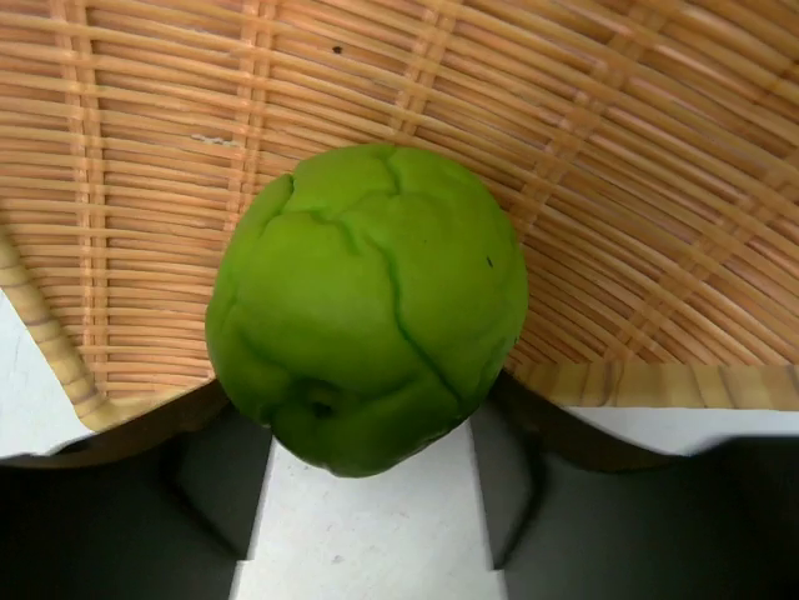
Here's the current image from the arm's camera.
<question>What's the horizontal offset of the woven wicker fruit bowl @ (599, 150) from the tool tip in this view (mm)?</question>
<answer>right: 55</answer>
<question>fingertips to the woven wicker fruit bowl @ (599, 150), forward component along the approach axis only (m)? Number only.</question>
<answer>0.021</answer>
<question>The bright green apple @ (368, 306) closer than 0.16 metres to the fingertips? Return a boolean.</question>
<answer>True</answer>
